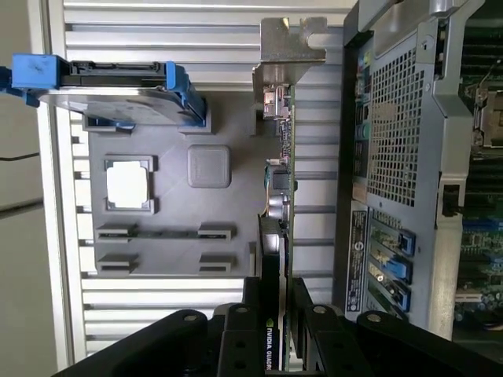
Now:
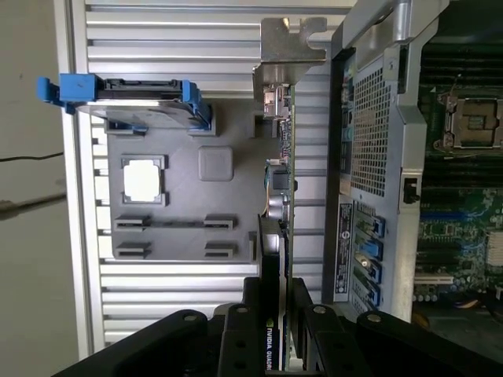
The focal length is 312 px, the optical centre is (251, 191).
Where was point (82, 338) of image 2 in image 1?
[61, 359]
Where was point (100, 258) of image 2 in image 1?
[81, 272]
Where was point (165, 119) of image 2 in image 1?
[151, 114]
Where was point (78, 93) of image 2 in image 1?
[37, 79]
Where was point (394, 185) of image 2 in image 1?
[430, 193]
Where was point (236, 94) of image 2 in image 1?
[233, 87]
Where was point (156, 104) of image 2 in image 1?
[136, 92]
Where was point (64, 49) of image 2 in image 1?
[37, 35]
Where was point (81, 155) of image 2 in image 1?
[59, 156]
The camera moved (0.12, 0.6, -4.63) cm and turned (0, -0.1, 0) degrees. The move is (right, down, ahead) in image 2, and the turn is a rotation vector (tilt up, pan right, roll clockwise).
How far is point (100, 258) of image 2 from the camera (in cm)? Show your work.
In image 1: (81, 272)
Lens distortion: small
Corrected for the turn = (81, 272) rotated by (0, 0.1, 0) degrees = (82, 272)
Disparity in x = 82 - 100 = -18 px
Pixels from centre = 82 - 251 = -169 px
Depth = (focal length · move right - pixels from centre · move ahead) / disparity = (312 · 0.12 - (-169) · (-4.63)) / (-18) = (37.44 - 782.47) / (-18) = -745.03 / (-18) = 41.4 cm
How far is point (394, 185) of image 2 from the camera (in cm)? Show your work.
In image 1: (430, 193)
Lens distortion: small
Corrected for the turn = (430, 193) rotated by (0, 0.1, 0) degrees = (431, 193)
Disparity in x = 431 - 394 = 37 px
Pixels from centre = 431 - 251 = 180 px
Depth = (focal length · move right - pixels from centre · move ahead) / disparity = (312 · 0.12 - 180 · (-4.63)) / 37 = (37.44 - (-833.4)) / 37 = 870.84 / 37 = 23.5 cm
